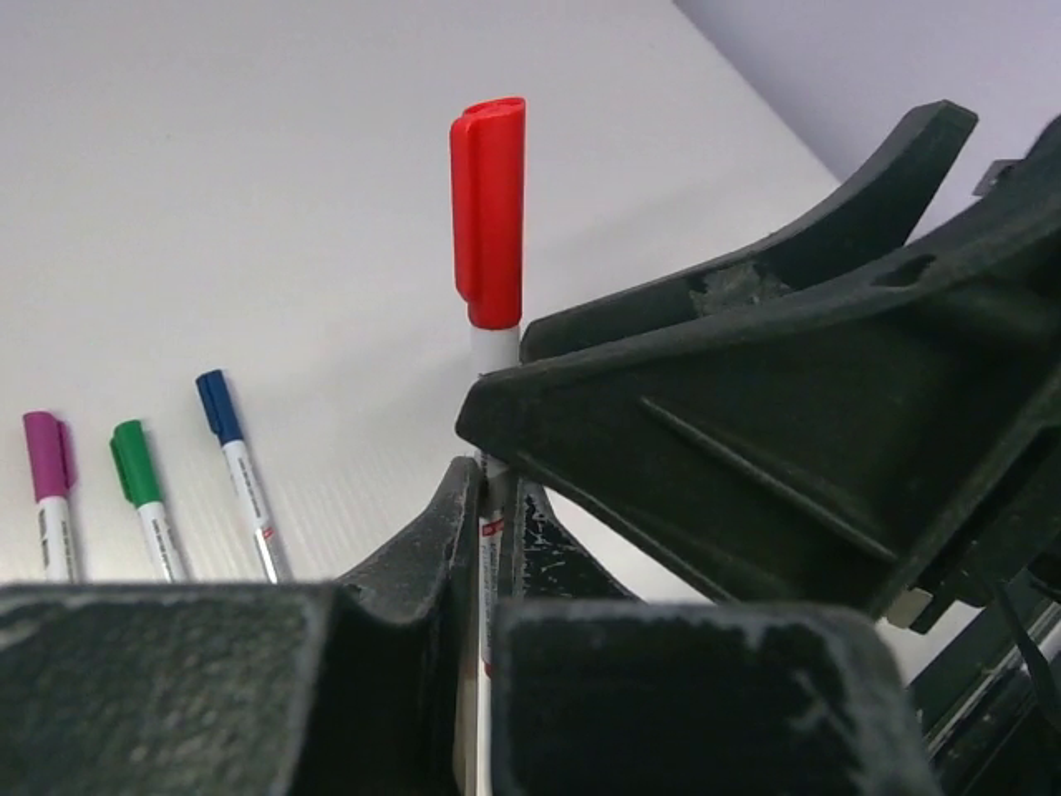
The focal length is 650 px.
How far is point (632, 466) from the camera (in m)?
0.118
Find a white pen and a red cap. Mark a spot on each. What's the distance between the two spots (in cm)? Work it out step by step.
White pen: at (211, 385), depth ≈ 30.8 cm
Red cap: at (488, 133), depth ≈ 11.2 cm
Gap in the image plane ≈ 14.9 cm
Depth gap = 30.8 - 11.2 = 19.6 cm
Distance = sqrt(gap in the image plane^2 + depth gap^2) = sqrt(14.9^2 + 19.6^2) = 24.6 cm
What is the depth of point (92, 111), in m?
0.378
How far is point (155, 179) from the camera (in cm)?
36.8
